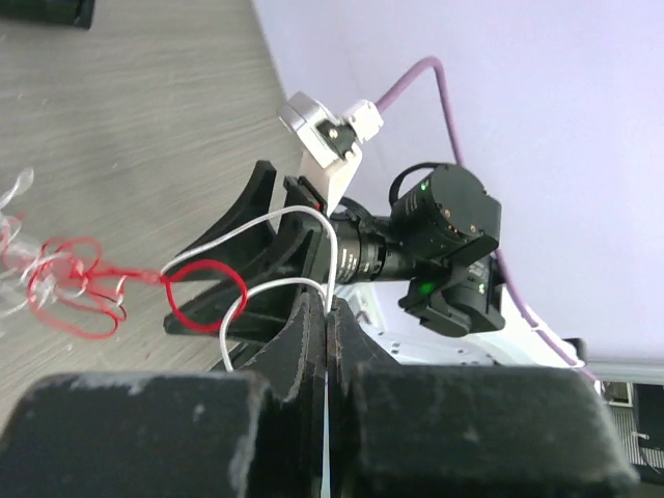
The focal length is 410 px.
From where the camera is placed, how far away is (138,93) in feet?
1.69

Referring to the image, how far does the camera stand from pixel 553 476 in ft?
0.10

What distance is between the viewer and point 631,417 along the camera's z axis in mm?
813

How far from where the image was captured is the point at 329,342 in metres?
0.10

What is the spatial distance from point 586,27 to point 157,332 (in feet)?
2.27

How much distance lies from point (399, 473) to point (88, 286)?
496mm

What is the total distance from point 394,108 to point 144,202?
1.455 ft

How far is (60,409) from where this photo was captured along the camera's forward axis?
3.2cm

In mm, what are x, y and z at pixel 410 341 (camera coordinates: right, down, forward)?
(106, 125, 562)

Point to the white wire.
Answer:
(312, 213)

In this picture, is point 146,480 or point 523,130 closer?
point 146,480

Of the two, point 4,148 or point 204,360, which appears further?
point 204,360

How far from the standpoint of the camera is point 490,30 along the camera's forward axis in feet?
1.96

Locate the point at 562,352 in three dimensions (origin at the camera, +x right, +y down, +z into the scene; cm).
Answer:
(23.6, 10.4, 41.4)

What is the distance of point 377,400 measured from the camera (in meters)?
0.03

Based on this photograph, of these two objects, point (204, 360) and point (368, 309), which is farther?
point (368, 309)

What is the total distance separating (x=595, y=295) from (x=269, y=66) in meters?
0.69

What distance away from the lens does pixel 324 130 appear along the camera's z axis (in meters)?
0.25
